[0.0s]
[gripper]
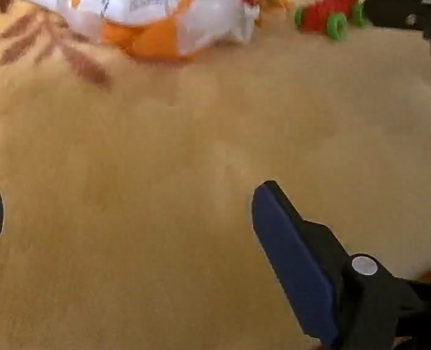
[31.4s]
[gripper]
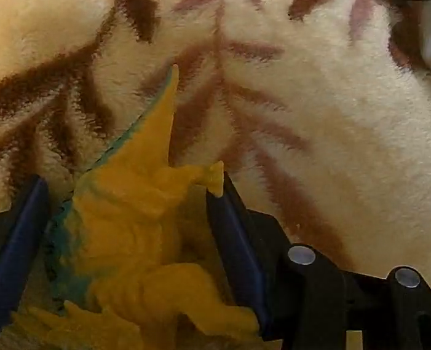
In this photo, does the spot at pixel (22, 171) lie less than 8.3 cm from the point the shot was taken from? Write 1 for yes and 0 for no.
0
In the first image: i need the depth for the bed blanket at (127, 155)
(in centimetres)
roughly 16.5 cm
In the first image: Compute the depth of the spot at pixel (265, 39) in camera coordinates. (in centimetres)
roughly 24.3 cm
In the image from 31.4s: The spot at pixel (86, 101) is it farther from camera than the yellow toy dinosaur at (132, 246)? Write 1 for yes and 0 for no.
1
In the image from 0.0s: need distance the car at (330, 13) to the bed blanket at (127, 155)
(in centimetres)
roughly 18.4 cm
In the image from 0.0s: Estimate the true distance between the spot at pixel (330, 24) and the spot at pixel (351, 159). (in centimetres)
roughly 11.6 cm
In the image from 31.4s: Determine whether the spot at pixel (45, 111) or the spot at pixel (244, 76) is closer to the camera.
the spot at pixel (45, 111)
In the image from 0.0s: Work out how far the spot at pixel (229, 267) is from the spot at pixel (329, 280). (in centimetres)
roughly 7.2 cm
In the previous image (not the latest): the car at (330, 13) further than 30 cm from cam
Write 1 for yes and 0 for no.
0
